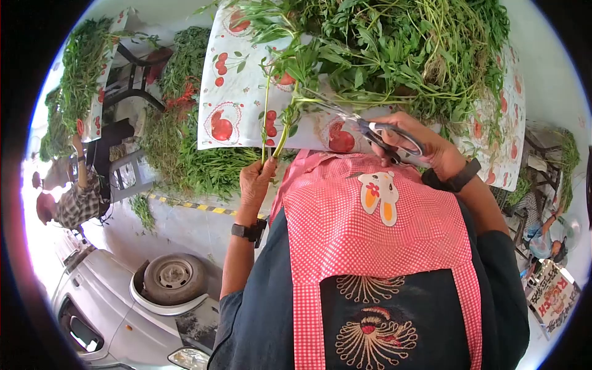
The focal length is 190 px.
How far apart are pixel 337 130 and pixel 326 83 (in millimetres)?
112

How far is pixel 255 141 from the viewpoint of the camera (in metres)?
0.435

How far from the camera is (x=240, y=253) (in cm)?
33.1

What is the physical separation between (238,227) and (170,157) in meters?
1.155

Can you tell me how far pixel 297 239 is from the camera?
188 mm

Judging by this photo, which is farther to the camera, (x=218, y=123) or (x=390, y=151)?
(x=218, y=123)

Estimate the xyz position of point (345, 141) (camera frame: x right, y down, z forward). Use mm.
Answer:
(74, -110, 433)

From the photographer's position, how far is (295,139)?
42.9 centimetres

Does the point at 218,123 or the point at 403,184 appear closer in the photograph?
the point at 403,184

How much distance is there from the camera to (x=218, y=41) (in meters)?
0.332

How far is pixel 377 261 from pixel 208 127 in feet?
1.549

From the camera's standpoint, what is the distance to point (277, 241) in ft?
0.659

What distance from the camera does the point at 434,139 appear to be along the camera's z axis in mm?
229

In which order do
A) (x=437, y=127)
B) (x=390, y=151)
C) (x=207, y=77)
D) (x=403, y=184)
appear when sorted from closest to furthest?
(x=403, y=184), (x=390, y=151), (x=207, y=77), (x=437, y=127)

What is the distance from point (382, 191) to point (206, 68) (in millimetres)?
506

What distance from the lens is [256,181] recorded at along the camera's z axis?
1.232 ft

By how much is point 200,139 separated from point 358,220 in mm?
461

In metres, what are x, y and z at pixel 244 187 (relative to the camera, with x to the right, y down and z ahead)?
(-0.143, -0.003, 0.377)

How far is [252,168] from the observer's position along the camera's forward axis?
0.380 meters

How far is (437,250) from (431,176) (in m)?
0.187

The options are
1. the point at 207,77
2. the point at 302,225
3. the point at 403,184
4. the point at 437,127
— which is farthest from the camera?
the point at 437,127

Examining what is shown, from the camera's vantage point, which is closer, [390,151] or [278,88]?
[390,151]

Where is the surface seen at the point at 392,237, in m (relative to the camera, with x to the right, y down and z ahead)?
(0.086, 0.052, 0.189)
